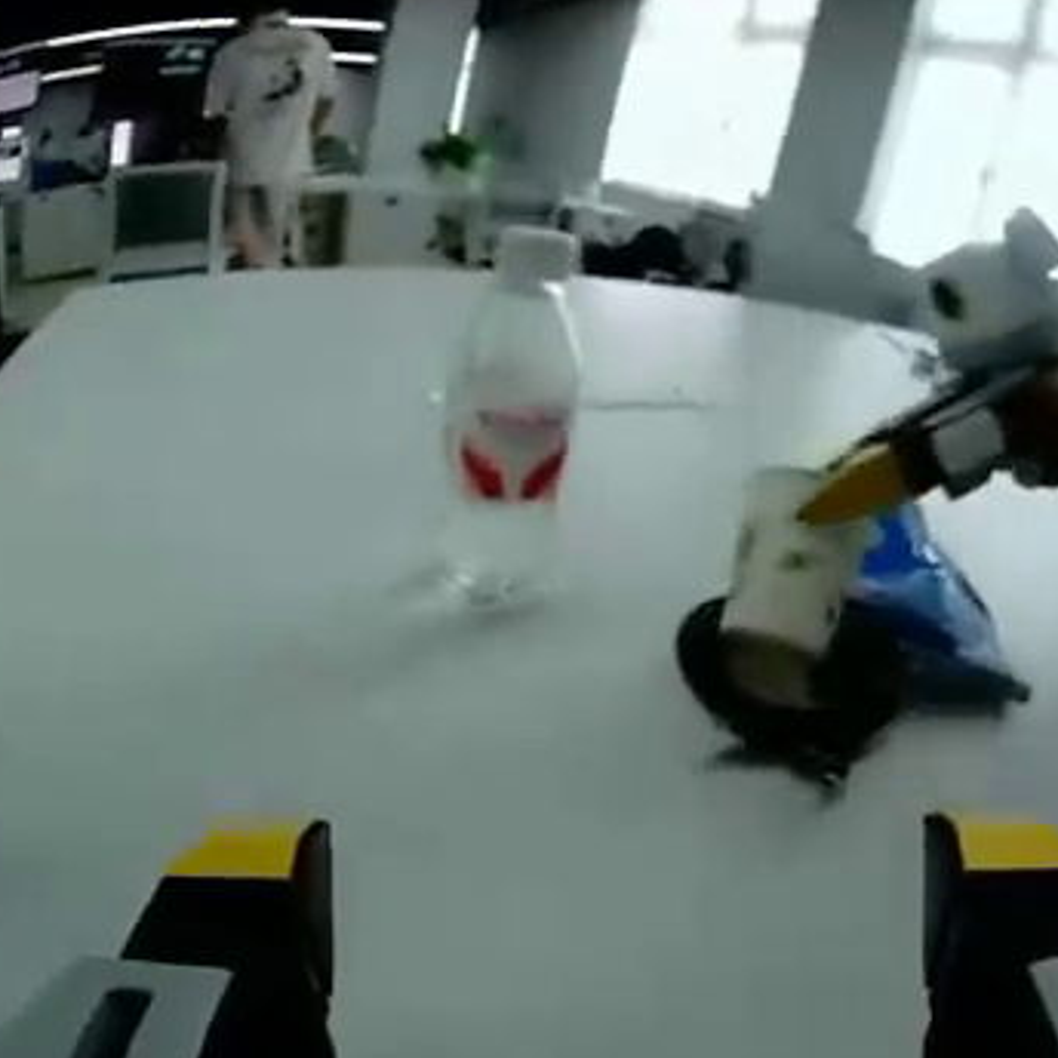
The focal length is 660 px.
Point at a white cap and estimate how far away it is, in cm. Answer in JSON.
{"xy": [533, 253], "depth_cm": 23.7}
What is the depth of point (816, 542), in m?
0.289
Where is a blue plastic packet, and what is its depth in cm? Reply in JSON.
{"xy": [908, 582], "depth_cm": 33.5}
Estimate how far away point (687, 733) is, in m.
0.276
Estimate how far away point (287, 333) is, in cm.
61.4
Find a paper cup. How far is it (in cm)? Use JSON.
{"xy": [795, 576], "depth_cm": 28.6}
